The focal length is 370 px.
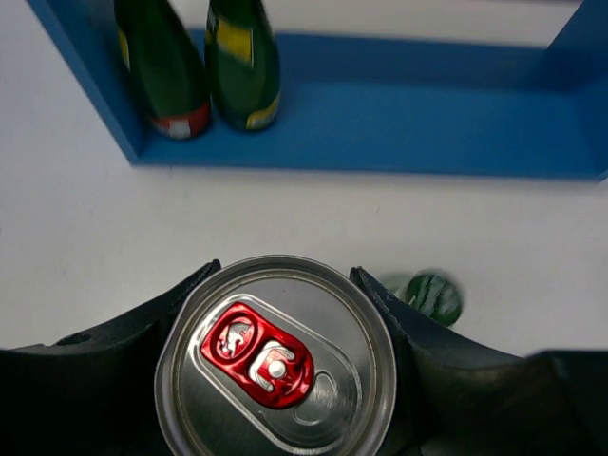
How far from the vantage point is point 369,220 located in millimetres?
369

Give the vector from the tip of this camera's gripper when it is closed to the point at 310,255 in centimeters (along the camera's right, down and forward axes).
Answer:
(1.3, 0.5, 20.2)

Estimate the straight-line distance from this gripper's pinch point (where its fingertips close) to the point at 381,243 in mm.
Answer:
226

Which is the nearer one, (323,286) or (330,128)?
(323,286)

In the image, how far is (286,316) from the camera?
0.291 feet

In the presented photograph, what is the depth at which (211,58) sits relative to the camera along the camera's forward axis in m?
0.31

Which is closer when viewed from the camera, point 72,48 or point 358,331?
point 358,331

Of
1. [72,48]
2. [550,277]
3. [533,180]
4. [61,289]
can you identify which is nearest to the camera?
[72,48]

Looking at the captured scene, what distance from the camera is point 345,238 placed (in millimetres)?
360

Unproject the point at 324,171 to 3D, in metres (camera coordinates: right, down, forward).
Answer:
(0.023, -0.062, 0.389)

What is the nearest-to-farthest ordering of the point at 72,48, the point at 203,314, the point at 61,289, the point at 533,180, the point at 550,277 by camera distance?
the point at 203,314
the point at 72,48
the point at 61,289
the point at 550,277
the point at 533,180

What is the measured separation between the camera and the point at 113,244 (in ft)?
1.14

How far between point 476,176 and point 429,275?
10.57 inches

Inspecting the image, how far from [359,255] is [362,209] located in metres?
0.05

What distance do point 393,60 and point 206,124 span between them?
243 millimetres

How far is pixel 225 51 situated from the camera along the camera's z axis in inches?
11.74

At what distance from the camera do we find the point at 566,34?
1.455 ft

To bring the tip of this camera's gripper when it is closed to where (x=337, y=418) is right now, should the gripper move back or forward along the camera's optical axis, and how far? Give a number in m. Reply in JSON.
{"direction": "back", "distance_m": 0.120}

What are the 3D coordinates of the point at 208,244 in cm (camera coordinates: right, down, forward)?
(-8.9, 1.3, 35.1)

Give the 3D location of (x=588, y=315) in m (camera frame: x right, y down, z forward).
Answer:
(0.266, 0.079, 0.341)

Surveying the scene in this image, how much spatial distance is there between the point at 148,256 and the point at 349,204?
19.9cm

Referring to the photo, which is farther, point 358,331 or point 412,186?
point 412,186

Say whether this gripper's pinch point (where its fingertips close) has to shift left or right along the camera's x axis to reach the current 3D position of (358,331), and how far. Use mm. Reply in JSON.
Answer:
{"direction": "right", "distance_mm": 19}

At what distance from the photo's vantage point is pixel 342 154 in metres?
0.39

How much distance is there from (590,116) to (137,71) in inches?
18.40

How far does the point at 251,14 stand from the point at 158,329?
0.27m

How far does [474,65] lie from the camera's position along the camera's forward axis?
0.46m
